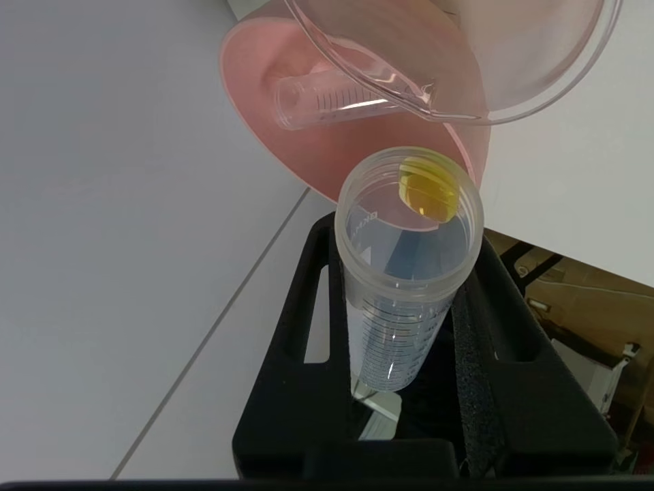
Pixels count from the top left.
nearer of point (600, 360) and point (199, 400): Point (199, 400)
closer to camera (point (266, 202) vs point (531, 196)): Point (531, 196)
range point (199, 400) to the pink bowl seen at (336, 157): 0.290 m
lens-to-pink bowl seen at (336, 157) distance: 0.297 m
